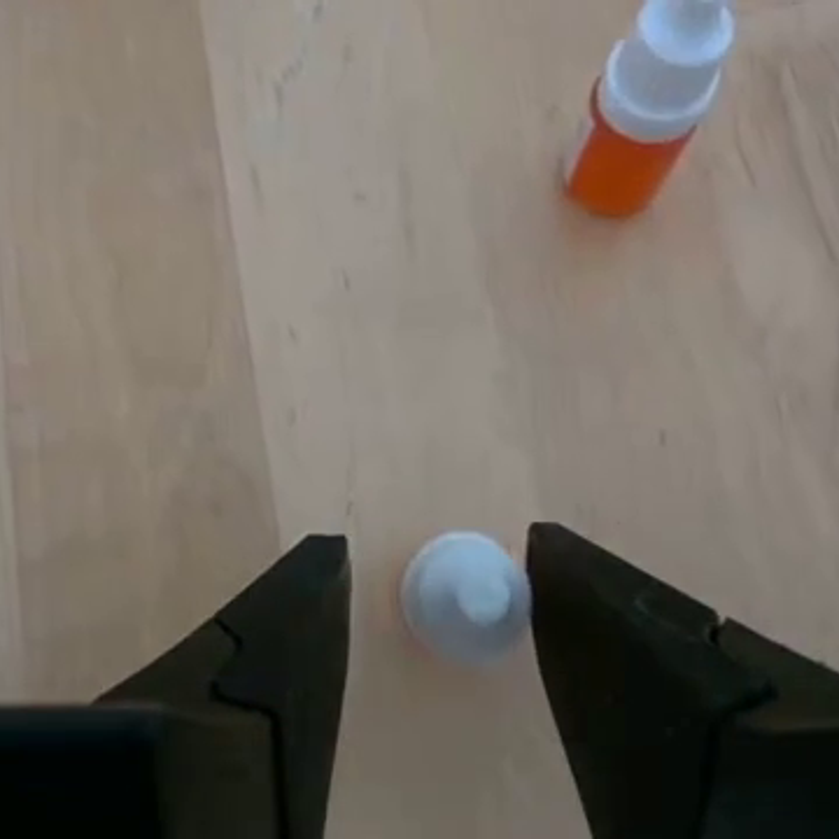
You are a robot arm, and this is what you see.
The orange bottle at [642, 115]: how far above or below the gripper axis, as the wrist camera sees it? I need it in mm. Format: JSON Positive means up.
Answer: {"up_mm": 60}
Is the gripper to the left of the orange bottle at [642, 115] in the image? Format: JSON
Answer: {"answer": true}
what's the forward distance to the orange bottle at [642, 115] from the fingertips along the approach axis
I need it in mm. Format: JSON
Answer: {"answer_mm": 33}
